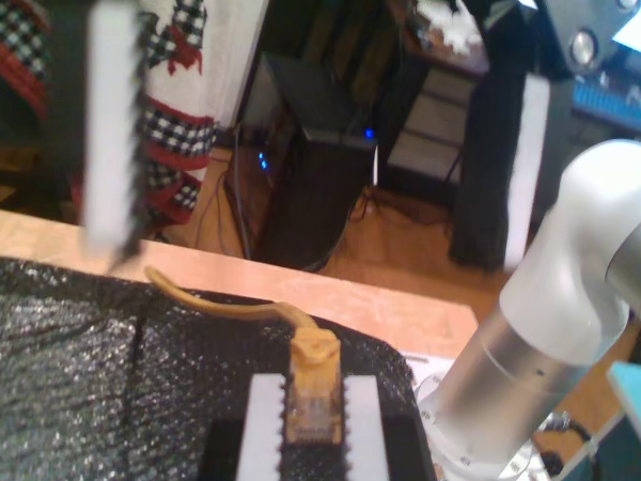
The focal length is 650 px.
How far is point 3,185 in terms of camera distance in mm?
1670

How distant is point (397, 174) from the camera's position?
8.575ft

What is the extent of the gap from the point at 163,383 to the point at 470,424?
295 millimetres

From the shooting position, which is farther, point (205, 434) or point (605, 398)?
point (605, 398)

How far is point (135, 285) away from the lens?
1.752ft

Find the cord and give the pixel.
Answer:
[215,305]

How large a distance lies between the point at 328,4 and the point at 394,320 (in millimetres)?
1963

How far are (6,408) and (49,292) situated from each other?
10.4 centimetres

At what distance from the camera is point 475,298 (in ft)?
7.406

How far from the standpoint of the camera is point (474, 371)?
592mm

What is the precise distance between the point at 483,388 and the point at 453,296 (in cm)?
165.9

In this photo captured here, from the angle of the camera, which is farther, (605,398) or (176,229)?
(605,398)

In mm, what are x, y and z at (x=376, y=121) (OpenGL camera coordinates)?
(208, 442, -2418)

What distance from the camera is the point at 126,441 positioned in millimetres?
426

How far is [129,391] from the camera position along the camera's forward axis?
1.491 feet

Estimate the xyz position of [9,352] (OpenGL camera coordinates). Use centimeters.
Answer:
(-20.9, -7.5, -44.3)

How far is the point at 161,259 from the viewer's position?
2.274 ft

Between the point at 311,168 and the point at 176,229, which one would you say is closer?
the point at 311,168
